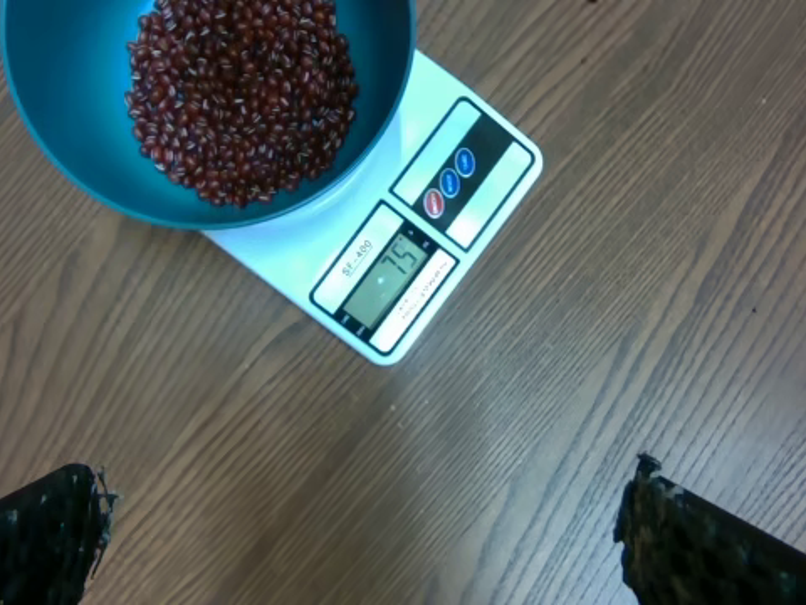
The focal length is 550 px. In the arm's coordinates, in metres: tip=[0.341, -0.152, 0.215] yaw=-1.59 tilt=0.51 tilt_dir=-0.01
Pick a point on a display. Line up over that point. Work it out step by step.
Display: pixel (387, 279)
Where the gripper would land: (367, 382)
Gap right in the image ≈ 0.009 m
Gap up in the image ≈ 0.057 m
Image right, in the arm's axes = (cos(yaw), sin(yaw)) = (cos(-1.59), sin(-1.59)) = (-0.019, -1.000)
Image up, in the arm's axes = (-sin(yaw), cos(yaw)) = (1.000, -0.019)
Move = gap right × image right + gap up × image up = 0.009 × (-0.019, -1.000) + 0.057 × (1.000, -0.019) = (0.057, -0.010) m
Goal = tip + move = (0.341, -0.152) + (0.057, -0.010) = (0.398, -0.162) m
Length of the move = √(0.057² + (-0.010)²) = 0.058 m
Lined up before the move (within 0.02 m)? 0.058 ≥ 0.02, so no
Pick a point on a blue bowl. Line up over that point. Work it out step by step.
Blue bowl: pixel (66, 36)
Where the gripper would land: (367, 382)
Gap right in the image ≈ -0.141 m
Gap up in the image ≈ 0.162 m
Image right, in the arm's axes = (cos(yaw), sin(yaw)) = (cos(-1.59), sin(-1.59)) = (-0.019, -1.000)
Image up, in the arm's axes = (-sin(yaw), cos(yaw)) = (1.000, -0.019)
Move = gap right × image right + gap up × image up = -0.141 × (-0.019, -1.000) + 0.162 × (1.000, -0.019) = (0.165, 0.138) m
Goal = tip + move = (0.341, -0.152) + (0.165, 0.138) = (0.506, -0.014) m
Length of the move = √(0.165² + 0.138²) = 0.215 m
Lined up before the move (within 0.02 m)? 0.215 ≥ 0.02, so no
